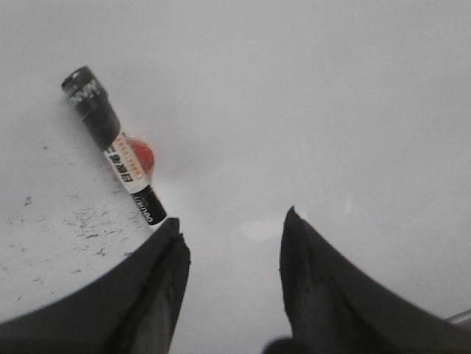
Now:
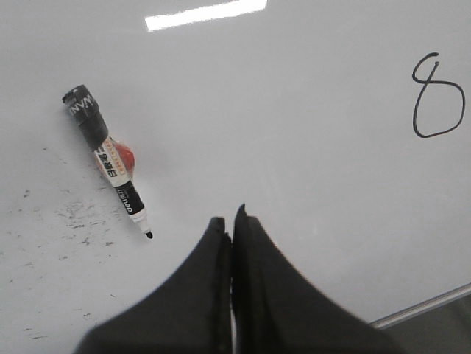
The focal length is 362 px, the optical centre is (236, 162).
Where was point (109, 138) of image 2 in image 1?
[121, 134]
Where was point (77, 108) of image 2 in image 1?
[79, 99]
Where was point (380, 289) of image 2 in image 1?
[442, 295]
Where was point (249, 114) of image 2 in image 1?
[294, 97]
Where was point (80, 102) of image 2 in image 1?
[83, 91]
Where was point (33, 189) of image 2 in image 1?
[35, 196]
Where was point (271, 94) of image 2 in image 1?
[322, 71]
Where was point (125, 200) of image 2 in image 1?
[144, 208]
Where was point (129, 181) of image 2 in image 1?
[148, 186]
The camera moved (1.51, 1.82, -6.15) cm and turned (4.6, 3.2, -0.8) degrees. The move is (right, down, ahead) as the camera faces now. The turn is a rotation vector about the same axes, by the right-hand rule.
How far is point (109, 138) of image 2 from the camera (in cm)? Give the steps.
In image 1: (121, 134)
Lens distortion: small
Corrected for the turn = (121, 134) rotated by (-4.6, -3.2, 0.8) degrees = (99, 161)
Parallax in y = 161 - 138 = 23 px
Pixels from centre = 161 - 162 = -1 px
Depth = (focal length * move down - pixels from centre * move ahead) / parallax = (362 * 1.82 - (-1) * (-6.15)) / 23 = (658.84 - 6.15) / 23 = 652.69 / 23 = 28.4 cm
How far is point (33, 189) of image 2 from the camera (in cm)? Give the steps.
In image 1: (35, 196)
Lens distortion: small
Corrected for the turn = (35, 196) rotated by (-4.6, -3.2, 0.8) degrees = (5, 224)
Parallax in y = 224 - 189 = 35 px
Pixels from centre = 224 - 162 = 62 px
Depth = (focal length * move down - pixels from centre * move ahead) / parallax = (362 * 1.82 - 62 * (-6.15)) / 35 = (658.84 - (-381.3)) / 35 = 1040.14 / 35 = 29.7 cm
